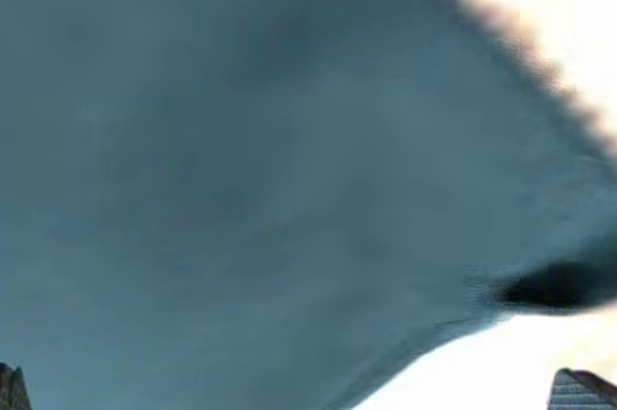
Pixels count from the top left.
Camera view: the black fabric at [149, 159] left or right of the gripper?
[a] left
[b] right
[a] left
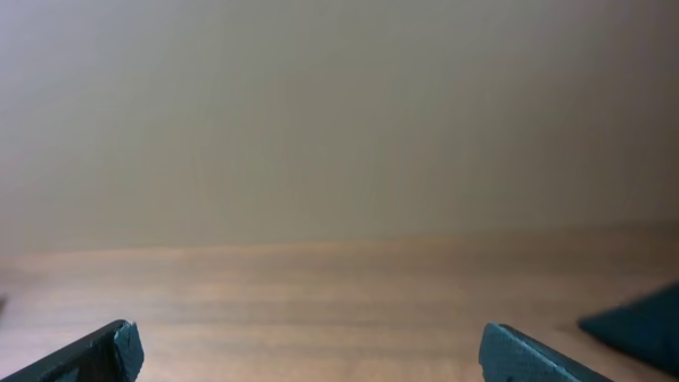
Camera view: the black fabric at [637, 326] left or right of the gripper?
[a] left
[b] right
[b] right
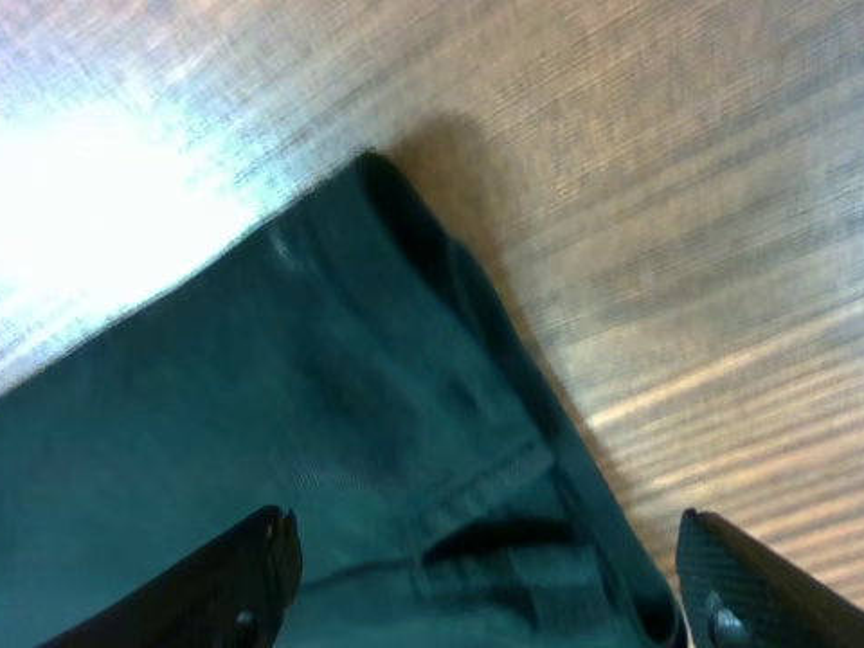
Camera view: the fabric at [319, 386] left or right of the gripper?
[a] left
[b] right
[a] left
